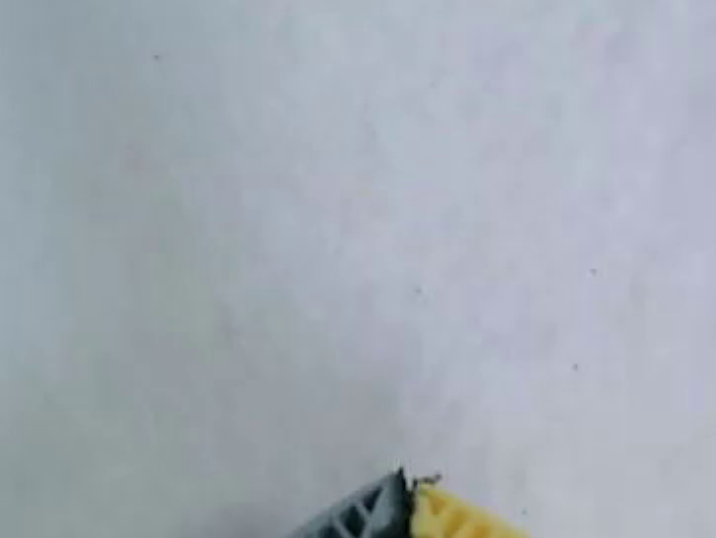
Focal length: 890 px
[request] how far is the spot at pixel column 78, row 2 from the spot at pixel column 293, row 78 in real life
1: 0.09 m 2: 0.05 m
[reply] 2
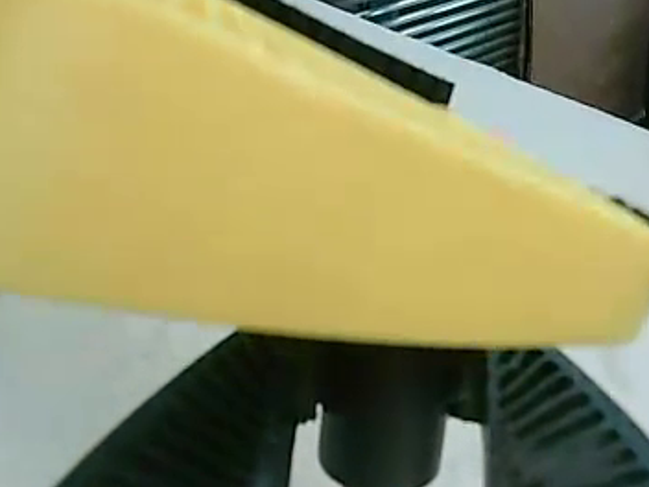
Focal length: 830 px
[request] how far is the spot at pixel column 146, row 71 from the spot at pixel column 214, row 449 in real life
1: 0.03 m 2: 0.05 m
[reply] 2
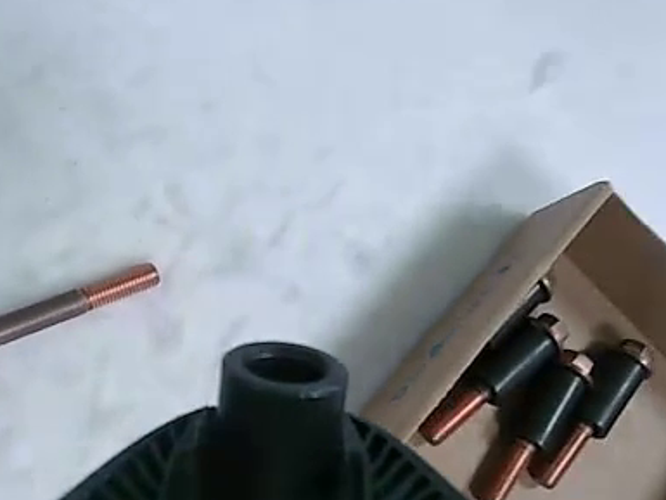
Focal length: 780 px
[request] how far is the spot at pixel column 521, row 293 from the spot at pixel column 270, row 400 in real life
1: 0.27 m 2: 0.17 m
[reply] 2
